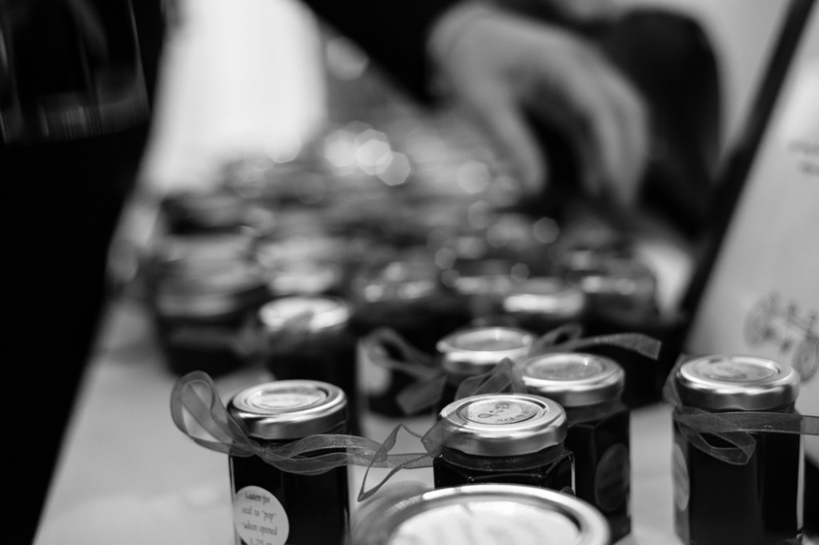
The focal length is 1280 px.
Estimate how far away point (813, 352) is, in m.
0.52
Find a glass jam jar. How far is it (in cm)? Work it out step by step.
Pixel: (591, 428)
Endpoints: (567, 352), (627, 533)
Size in the image = √((627 - 567)² + (533 - 352)²) = 191 px
True size ≈ 7.2 cm
Distance from the camera = focal length · true size / size in the image = 1280 · 7.2 / 191 = 48.3 cm
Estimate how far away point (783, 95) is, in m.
0.60
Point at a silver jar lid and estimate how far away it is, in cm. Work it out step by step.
Pixel: (503, 424)
Endpoints: (441, 424), (565, 423)
Size in the image = √((565 - 441)² + (424 - 423)²) = 124 px
True size ≈ 4.2 cm
Distance from the camera = focal length · true size / size in the image = 1280 · 4.2 / 124 = 43.4 cm
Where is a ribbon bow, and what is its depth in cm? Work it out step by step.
Pixel: (470, 384)
Endpoints: (377, 363), (657, 340)
Size in the image = √((657 - 377)² + (363 - 340)²) = 281 px
True size ≈ 11.8 cm
Distance from the camera = focal length · true size / size in the image = 1280 · 11.8 / 281 = 53.8 cm
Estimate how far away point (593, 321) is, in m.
0.63
